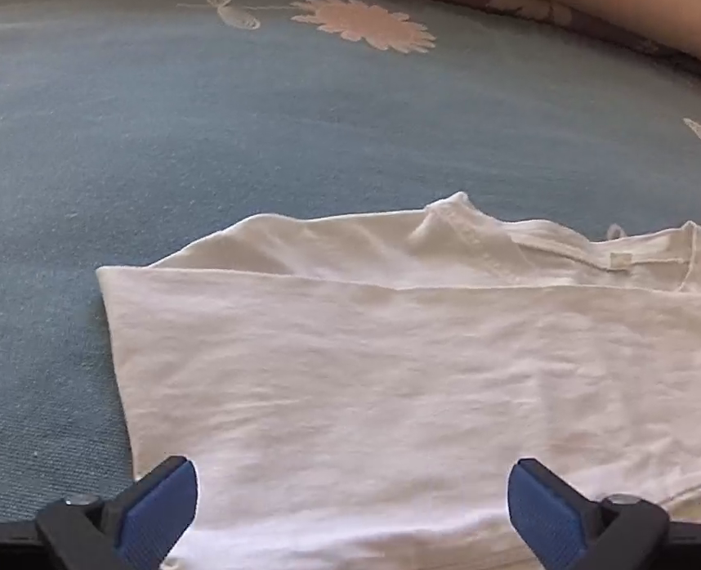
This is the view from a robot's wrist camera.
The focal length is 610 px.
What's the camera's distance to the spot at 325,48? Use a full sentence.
The spot at 325,48 sits 0.498 m from the camera.
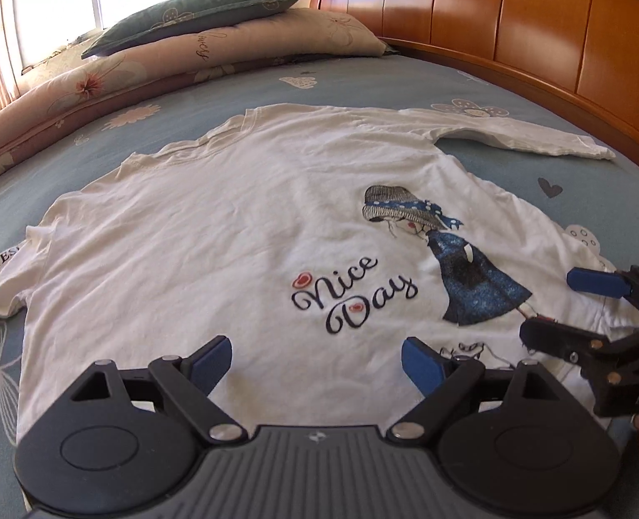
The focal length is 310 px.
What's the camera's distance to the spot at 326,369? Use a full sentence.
The spot at 326,369 sits 0.157 m from the camera.
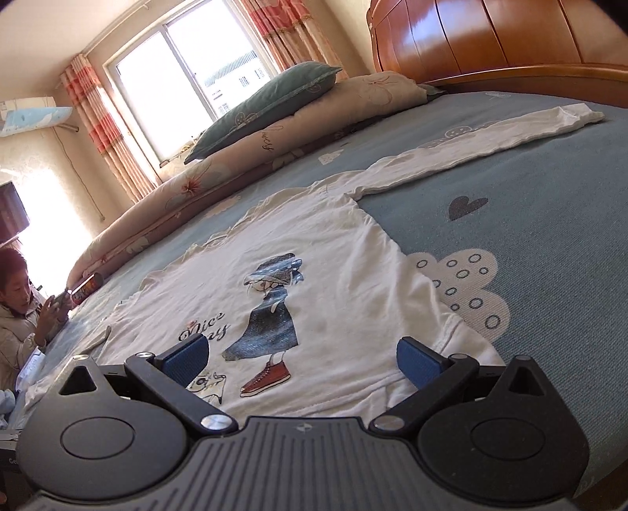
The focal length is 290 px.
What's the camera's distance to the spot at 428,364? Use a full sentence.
The spot at 428,364 sits 0.102 m from the camera.
